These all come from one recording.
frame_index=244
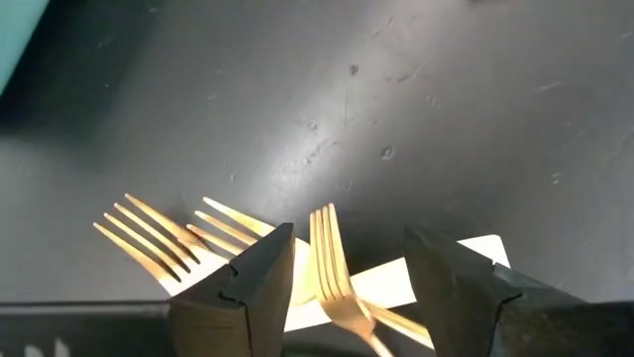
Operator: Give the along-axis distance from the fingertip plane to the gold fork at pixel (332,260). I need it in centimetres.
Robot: Approximately 1.0 cm.
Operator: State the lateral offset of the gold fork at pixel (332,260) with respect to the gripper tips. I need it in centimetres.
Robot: Left 0.5 cm.
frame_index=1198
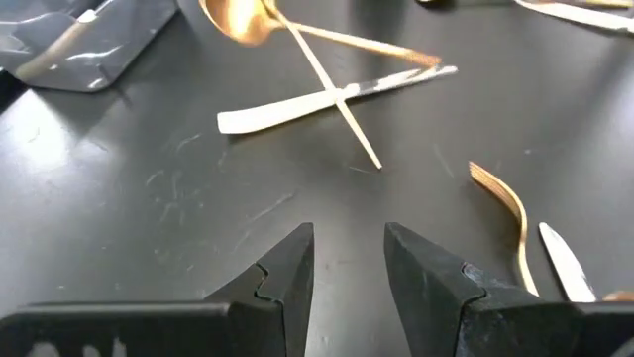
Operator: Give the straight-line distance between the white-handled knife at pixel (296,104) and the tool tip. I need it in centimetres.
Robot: Approximately 20.2 cm.
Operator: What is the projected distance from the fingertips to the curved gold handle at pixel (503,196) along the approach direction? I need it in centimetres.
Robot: Approximately 10.0 cm.
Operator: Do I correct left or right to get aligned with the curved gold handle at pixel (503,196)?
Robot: Right.
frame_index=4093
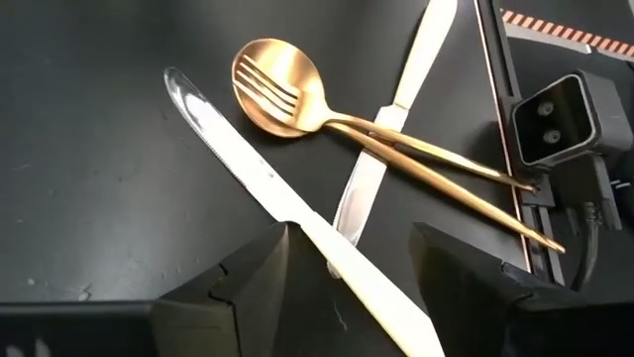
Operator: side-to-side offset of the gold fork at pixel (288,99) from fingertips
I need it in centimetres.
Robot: Left 2.6 cm.
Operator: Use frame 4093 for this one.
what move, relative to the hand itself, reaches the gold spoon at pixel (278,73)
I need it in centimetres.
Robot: Left 3.1 cm, up 5.1 cm, forward 7.3 cm.
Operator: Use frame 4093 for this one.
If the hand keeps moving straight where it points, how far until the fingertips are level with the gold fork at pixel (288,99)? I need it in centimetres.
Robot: Approximately 6.8 cm.
